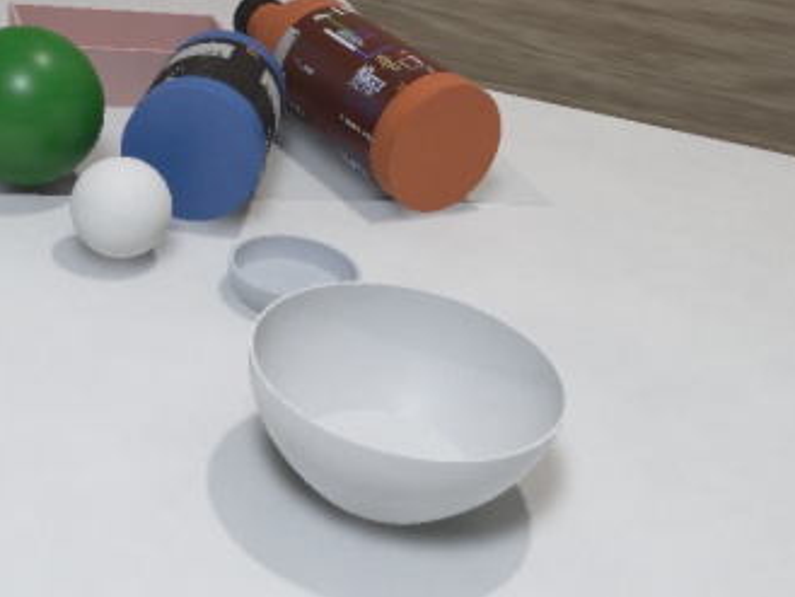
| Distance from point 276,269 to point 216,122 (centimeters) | 6.6 |
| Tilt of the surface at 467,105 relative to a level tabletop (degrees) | 90 |
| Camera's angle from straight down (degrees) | 62 |
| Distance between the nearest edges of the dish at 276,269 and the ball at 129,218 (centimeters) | 2.6 |
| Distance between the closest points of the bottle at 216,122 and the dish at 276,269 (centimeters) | 2.5 |
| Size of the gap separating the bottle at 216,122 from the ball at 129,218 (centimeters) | 1.9 |
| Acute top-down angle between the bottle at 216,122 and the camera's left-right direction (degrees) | 87 |
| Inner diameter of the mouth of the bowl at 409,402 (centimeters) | 9.7 |
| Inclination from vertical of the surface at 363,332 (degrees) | 24 |
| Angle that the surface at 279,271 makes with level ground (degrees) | 1 |
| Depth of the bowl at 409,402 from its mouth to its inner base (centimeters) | 3.8 |
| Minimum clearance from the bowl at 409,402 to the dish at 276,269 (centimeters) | 4.2 |
